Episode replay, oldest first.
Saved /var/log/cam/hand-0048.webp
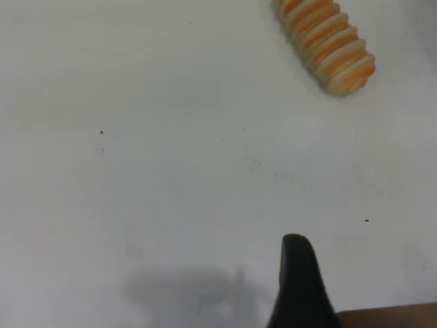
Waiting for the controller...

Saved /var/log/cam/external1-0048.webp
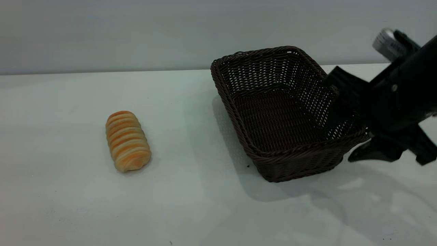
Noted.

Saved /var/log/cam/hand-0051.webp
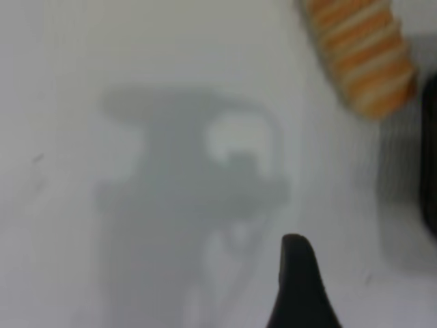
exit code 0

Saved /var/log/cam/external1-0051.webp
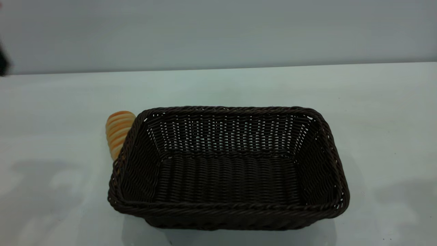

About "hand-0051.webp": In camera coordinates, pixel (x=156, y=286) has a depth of 347 millimetres.
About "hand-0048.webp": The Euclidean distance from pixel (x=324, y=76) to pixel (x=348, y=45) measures 39 millimetres.
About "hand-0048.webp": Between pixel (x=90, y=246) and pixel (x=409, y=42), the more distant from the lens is pixel (x=409, y=42).
